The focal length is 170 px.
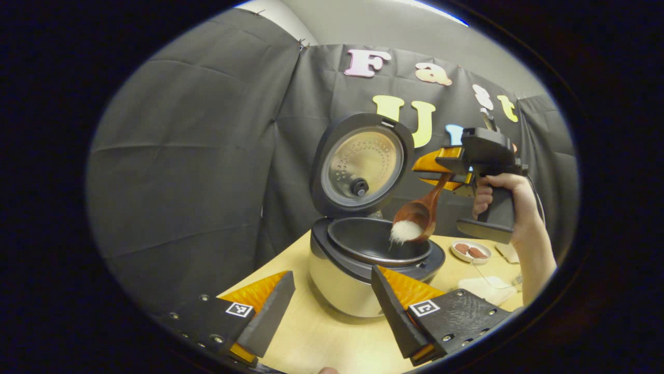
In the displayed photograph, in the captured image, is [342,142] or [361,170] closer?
[342,142]

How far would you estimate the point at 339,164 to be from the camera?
1.116 feet

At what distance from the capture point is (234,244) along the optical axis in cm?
64.7

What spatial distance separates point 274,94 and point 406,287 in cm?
100.5

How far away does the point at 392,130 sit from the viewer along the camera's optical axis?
0.32 meters

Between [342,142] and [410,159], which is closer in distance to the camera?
[342,142]

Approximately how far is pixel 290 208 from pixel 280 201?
0.228 feet

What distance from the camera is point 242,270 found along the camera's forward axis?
0.68m

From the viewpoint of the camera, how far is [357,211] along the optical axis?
0.42 metres

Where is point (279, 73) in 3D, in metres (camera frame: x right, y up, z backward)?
(-0.311, 0.785, -0.709)

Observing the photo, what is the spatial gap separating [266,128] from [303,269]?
29.49 inches

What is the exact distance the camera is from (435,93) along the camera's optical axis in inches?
27.47

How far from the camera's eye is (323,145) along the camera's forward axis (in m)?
0.29

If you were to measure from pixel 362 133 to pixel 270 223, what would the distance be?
0.78 meters

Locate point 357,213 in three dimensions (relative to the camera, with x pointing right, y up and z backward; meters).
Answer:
(0.064, -0.068, -0.427)

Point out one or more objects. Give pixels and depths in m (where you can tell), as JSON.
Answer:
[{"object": "dark inner pot", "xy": [363, 236], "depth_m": 0.395}, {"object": "white cloth", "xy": [484, 288]}, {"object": "wooden spoon", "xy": [420, 210]}, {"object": "wooden table", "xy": [321, 337]}, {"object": "rice cooker", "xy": [363, 280], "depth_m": 0.188}]

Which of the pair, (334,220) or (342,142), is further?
(334,220)

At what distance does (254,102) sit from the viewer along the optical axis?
0.64 meters
